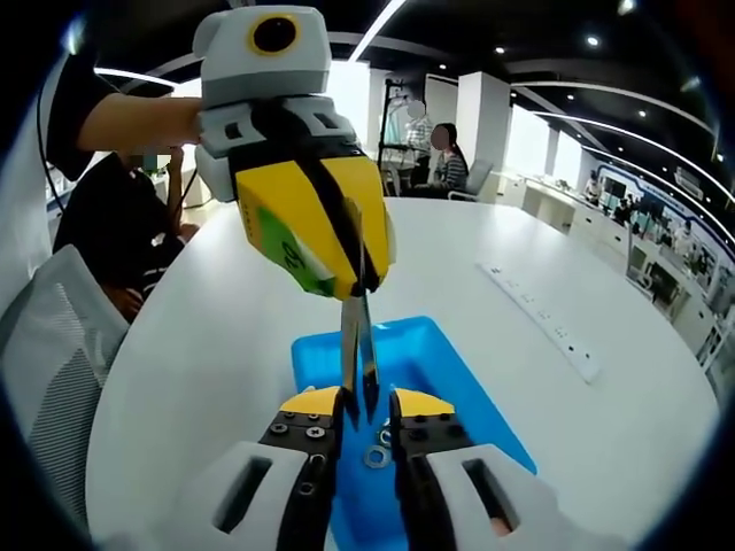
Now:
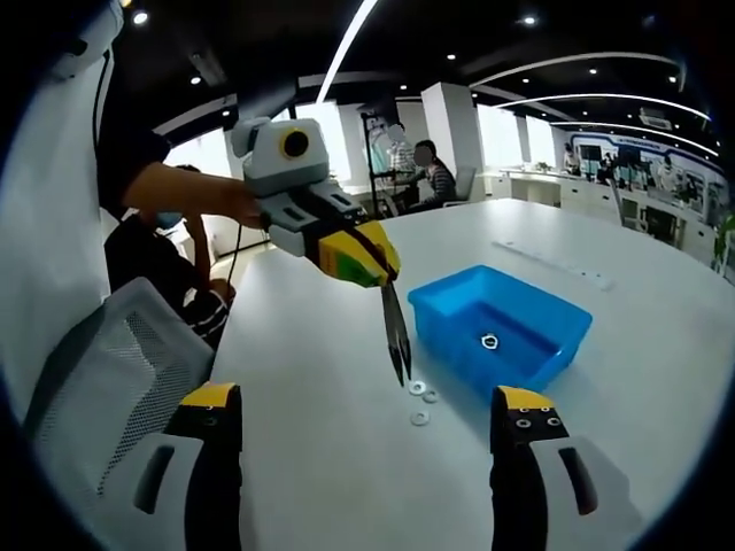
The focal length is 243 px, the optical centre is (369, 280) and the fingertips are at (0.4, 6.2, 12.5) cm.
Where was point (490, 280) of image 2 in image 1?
[430, 341]
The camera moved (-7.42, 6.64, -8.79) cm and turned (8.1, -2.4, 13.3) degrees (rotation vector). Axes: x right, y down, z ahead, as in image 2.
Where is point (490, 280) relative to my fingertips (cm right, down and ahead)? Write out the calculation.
Match in image 1: (430, 341)
Lens distortion: small
Without the rotation = (430, 341) rotated by (-8.1, 2.4, -13.3) degrees = (461, 362)
Parallax in y = 362 − 280 = 82 px
Pixels from centre = 362 − 280 = 82 px
Depth = (focal length × move down − pixels from centre × move ahead) / parallax = (243 × 6.64 − 82 × (-8.79)) / 82 = (1613.52 − (-720.78)) / 82 = 2334.3 / 82 = 28.5 cm
Right of the camera ≈ 15.7 cm
Down from the camera ≈ 0.0 cm
From the fingertips = (right, down, depth) − fingertips = (15.7, 0.0, 28.5) − (0.4, 6.2, 12.5) = (15.3, -6.2, 16.0) cm
Would the fingertips close on that exact spot? no
